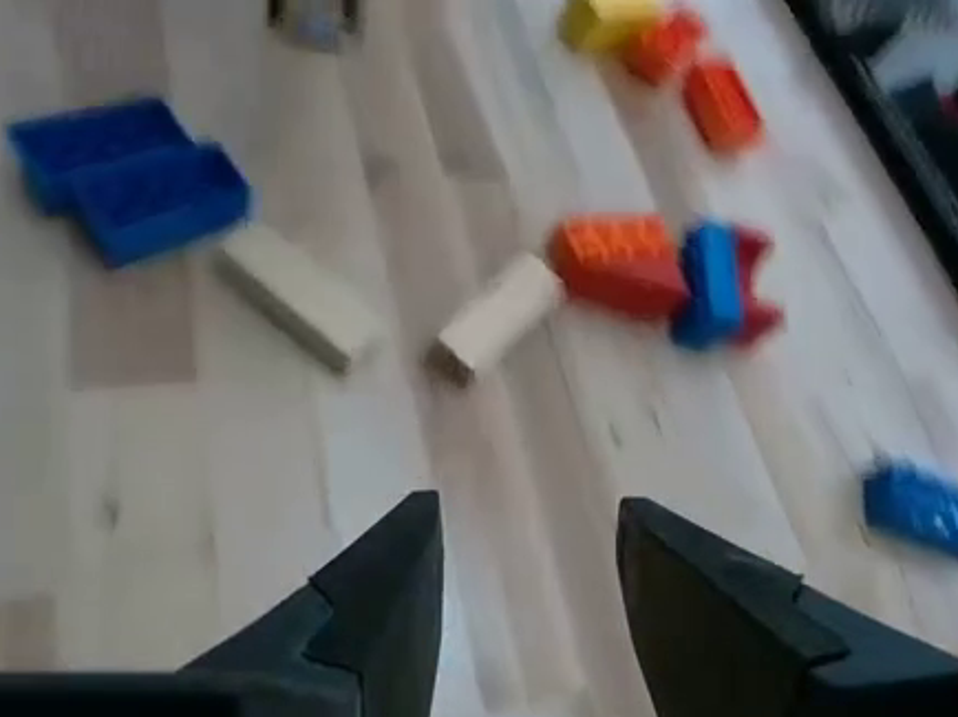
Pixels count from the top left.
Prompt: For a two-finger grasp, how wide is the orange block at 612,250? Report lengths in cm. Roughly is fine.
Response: about 6 cm

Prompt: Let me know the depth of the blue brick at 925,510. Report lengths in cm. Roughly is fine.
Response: about 36 cm

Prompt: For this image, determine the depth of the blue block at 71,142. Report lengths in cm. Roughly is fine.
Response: about 29 cm

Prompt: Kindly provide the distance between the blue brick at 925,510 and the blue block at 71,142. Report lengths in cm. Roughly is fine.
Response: about 43 cm

